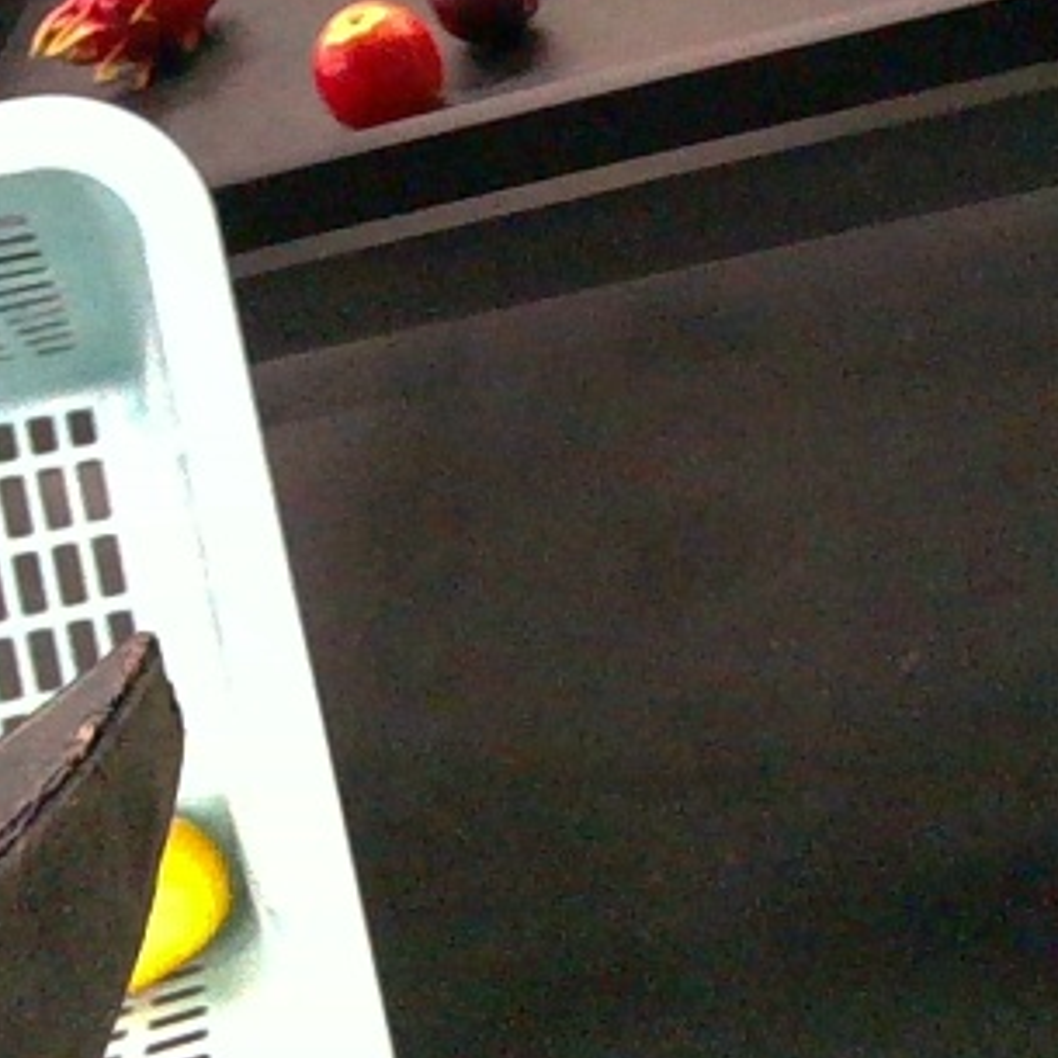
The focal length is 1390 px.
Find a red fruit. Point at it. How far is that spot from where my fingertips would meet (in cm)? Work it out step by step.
Where the fingertips would meet: at (702, 667), depth ~ 10.0 cm
Red fruit: at (379, 71), depth ~ 100.3 cm
Ahead = object depth - fingertip depth = 100.3 - 10.0 = 90.3 cm
Right of the fingertips ~ -16.4 cm
Down from the fingertips ~ -23.0 cm
Distance = sqrt(ahead**2 + right**2 + down**2) = sqrt(90.3**2 + (-16.4)**2 + (-23.0)**2) = 94.6 cm
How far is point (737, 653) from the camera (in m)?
0.624
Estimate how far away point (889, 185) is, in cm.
78.0
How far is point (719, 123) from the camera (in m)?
0.863
